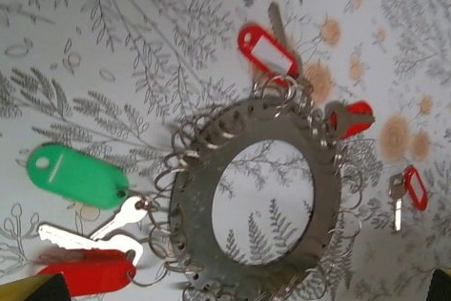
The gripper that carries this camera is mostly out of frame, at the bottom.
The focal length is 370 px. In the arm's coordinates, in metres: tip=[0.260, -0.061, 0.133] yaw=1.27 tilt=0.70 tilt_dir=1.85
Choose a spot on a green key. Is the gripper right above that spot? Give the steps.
Green key: pixel (60, 169)
Where the gripper would land: (115, 205)
Gap right in the picture ≈ -0.025 m
Gap up in the picture ≈ 0.020 m
Picture right, in the arm's axes = (cos(yaw), sin(yaw)) = (cos(1.27), sin(1.27)) = (0.296, 0.955)
Picture up, in the arm's axes = (-sin(yaw), cos(yaw)) = (-0.955, 0.296)
Move = gap right × picture right + gap up × picture up = -0.025 × (0.296, 0.955) + 0.020 × (-0.955, 0.296) = (-0.026, -0.018) m
New position = tip + move = (0.260, -0.061) + (-0.026, -0.018) = (0.234, -0.079) m
Length of the move = √((-0.026)² + (-0.018)²) = 0.032 m
Lined up (within 0.02 m)? 0.032 ≥ 0.02, so no
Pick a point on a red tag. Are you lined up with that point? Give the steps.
Red tag: pixel (104, 271)
Where the gripper would land: (115, 205)
Gap right in the picture ≈ -0.009 m
Gap up in the picture ≈ -0.033 m
Picture right, in the arm's axes = (cos(yaw), sin(yaw)) = (cos(1.27), sin(1.27)) = (0.296, 0.955)
Picture up, in the arm's axes = (-sin(yaw), cos(yaw)) = (-0.955, 0.296)
Move = gap right × picture right + gap up × picture up = -0.009 × (0.296, 0.955) + (-0.033) × (-0.955, 0.296) = (0.029, -0.018) m
New position = tip + move = (0.260, -0.061) + (0.029, -0.018) = (0.289, -0.079) m
Length of the move = √(0.029² + (-0.018)²) = 0.034 m
Lined up (within 0.02 m)? 0.034 ≥ 0.02, so no
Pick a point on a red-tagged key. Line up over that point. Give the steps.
Red-tagged key: pixel (414, 183)
Where the gripper would land: (115, 205)
Gap right in the picture ≈ 0.270 m
Gap up in the picture ≈ -0.019 m (measured in the arm's xy plane; from this camera angle, the point appears above the landing spot)
Picture right, in the arm's axes = (cos(yaw), sin(yaw)) = (cos(1.27), sin(1.27)) = (0.296, 0.955)
Picture up, in the arm's axes = (-sin(yaw), cos(yaw)) = (-0.955, 0.296)
Move = gap right × picture right + gap up × picture up = 0.270 × (0.296, 0.955) + (-0.019) × (-0.955, 0.296) = (0.098, 0.252) m
New position = tip + move = (0.260, -0.061) + (0.098, 0.252) = (0.358, 0.191) m
Length of the move = √(0.098² + 0.252²) = 0.270 m
Lined up before the move (within 0.02 m)? 0.270 ≥ 0.02, so no
